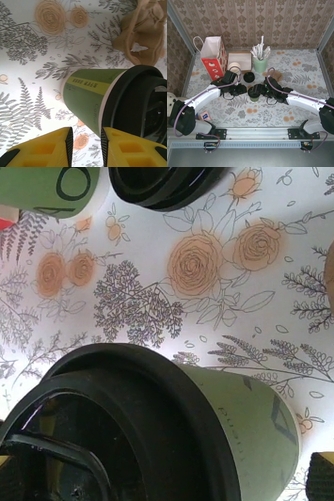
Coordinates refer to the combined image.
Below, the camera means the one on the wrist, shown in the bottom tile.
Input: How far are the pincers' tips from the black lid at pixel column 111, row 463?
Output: 1.4 centimeters
